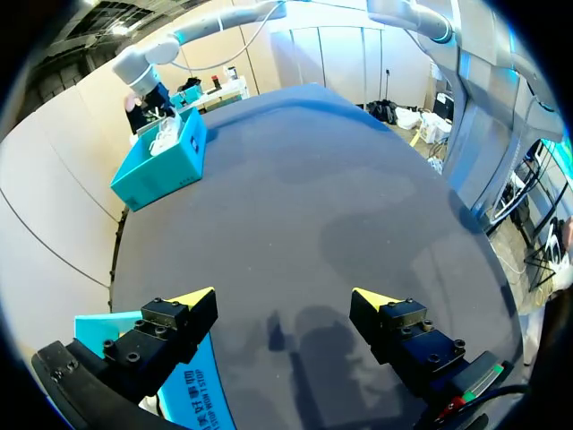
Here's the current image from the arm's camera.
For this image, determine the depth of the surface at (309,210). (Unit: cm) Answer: about 38.8 cm
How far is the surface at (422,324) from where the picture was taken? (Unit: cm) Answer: about 5.6 cm
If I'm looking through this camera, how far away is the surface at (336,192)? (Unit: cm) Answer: about 40.3 cm
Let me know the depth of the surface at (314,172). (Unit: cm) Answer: about 45.2 cm
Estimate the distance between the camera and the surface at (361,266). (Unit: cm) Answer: about 30.1 cm
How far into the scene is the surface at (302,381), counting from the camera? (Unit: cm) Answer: about 20.8 cm
